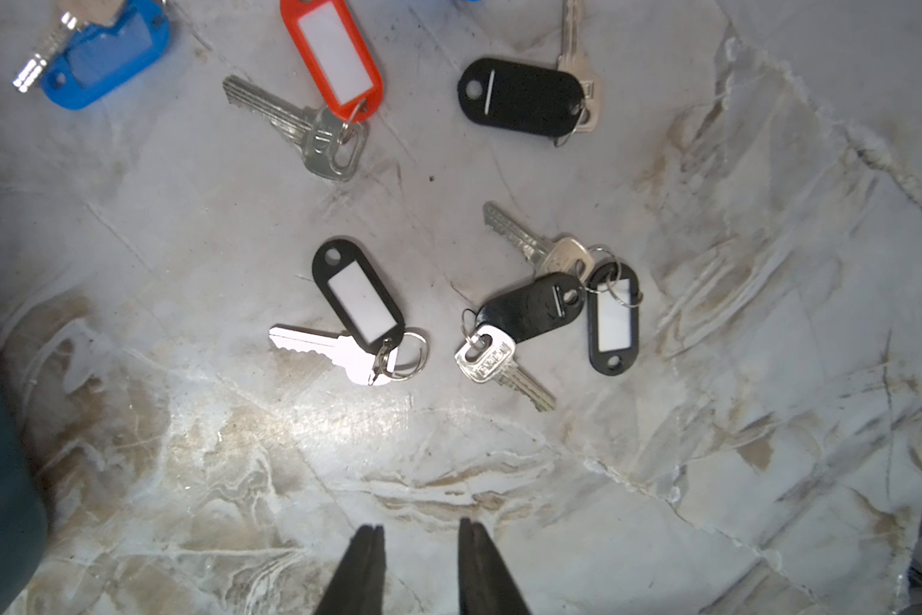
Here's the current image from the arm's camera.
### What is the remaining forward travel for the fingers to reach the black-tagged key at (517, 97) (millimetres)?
108

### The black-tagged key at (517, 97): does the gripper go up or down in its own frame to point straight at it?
up

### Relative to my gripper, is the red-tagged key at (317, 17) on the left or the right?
left

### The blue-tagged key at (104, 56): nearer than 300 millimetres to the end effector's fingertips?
yes

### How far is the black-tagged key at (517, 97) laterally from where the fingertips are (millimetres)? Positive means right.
+34

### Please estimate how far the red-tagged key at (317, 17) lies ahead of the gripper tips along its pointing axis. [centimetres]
10.7

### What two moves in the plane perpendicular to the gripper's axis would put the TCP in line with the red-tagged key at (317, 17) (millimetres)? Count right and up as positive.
(-39, +111)

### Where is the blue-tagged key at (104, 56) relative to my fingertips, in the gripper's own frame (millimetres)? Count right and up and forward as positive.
(-109, +100, +95)

